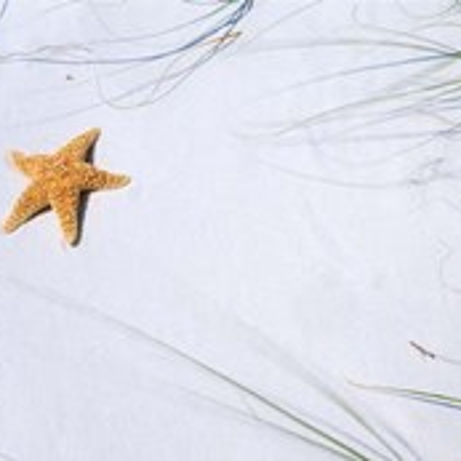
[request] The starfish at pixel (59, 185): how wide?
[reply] 0.4ft
